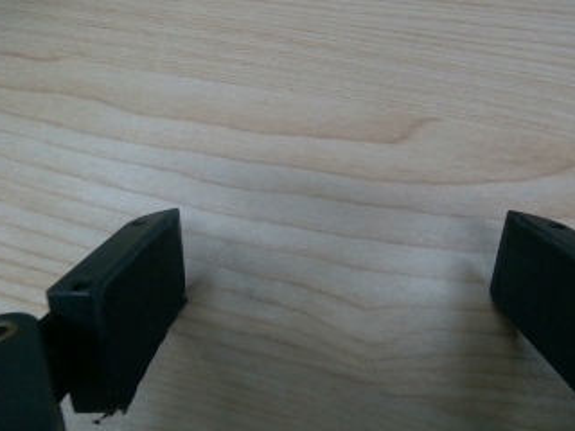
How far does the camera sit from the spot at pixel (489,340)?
That's 9.5 cm.
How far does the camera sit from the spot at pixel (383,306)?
That's 10.0 cm.
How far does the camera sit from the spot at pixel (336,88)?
That's 13.5 cm.
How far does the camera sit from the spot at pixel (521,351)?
That's 9.4 cm.
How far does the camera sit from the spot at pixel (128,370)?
That's 6.8 cm.
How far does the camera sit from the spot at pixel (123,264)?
That's 6.7 cm.
